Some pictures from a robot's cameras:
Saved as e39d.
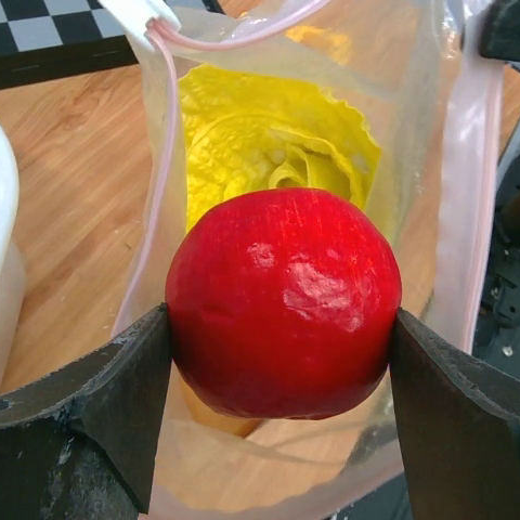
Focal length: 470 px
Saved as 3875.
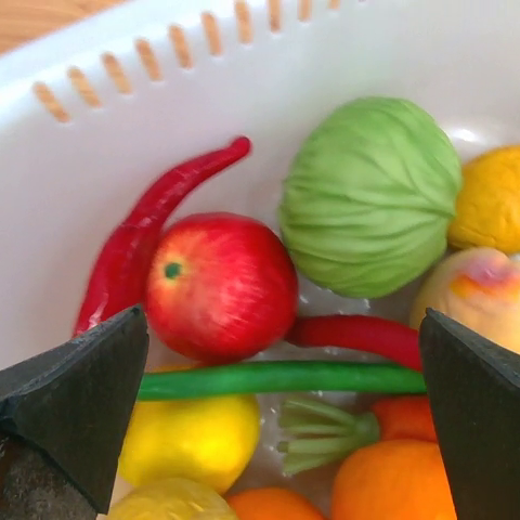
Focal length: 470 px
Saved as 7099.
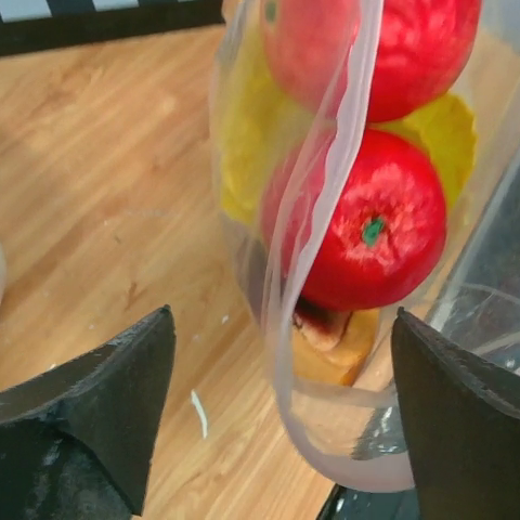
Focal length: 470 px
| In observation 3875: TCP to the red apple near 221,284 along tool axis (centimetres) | 4.3 |
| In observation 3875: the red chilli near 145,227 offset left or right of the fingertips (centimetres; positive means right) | -6.1 |
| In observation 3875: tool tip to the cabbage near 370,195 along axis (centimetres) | 6.6 |
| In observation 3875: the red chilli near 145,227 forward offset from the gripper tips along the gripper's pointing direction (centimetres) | 6.1 |
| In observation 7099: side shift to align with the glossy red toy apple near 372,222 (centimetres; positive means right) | +3.1 |
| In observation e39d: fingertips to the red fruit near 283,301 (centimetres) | 3.3 |
